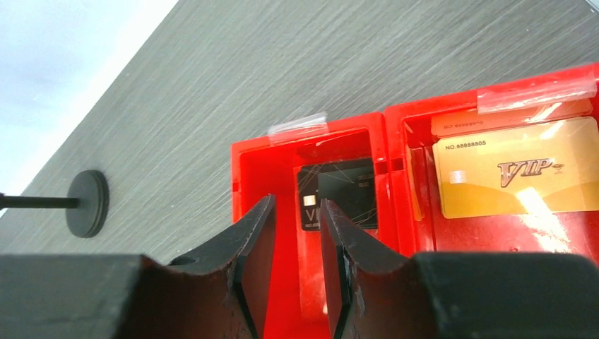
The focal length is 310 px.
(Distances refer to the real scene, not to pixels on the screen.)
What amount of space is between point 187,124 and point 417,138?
0.967ft

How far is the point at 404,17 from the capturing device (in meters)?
0.264

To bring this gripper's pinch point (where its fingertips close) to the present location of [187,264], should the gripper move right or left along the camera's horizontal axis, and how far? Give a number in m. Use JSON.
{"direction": "left", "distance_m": 0.024}

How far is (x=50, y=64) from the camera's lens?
45.4 centimetres

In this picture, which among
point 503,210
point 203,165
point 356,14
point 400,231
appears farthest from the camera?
point 203,165

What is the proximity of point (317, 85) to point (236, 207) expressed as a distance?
0.147 m

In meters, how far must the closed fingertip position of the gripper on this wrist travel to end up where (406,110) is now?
0.085

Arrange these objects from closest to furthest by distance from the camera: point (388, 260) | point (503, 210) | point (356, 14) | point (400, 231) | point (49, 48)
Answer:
point (388, 260), point (400, 231), point (503, 210), point (356, 14), point (49, 48)

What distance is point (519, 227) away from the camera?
0.204m

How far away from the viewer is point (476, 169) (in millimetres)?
208

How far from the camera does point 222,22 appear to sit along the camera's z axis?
38.1cm

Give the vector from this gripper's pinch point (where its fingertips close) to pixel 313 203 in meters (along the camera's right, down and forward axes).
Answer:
(0.014, 0.013, 0.126)

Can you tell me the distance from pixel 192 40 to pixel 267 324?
361 mm

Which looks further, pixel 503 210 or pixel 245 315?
pixel 503 210

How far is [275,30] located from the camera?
33.6 cm

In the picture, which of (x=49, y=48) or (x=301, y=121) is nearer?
(x=301, y=121)

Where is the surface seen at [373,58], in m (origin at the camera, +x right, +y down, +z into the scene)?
(0.065, -0.101, 0.274)

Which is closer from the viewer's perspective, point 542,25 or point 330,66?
point 542,25

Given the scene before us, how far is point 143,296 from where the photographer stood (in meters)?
0.036

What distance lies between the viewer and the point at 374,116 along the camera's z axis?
0.608 ft

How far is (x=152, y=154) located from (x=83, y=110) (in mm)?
224

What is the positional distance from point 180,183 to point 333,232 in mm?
333

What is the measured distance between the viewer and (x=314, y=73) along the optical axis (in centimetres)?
30.4

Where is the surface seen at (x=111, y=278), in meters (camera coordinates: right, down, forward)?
(-0.020, 0.012, 0.033)

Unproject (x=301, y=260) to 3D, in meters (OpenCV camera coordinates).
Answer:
(0.000, 0.083, 0.281)

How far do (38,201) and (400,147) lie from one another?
510mm

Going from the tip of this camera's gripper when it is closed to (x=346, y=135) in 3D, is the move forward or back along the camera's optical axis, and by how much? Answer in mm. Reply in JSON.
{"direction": "forward", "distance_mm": 48}
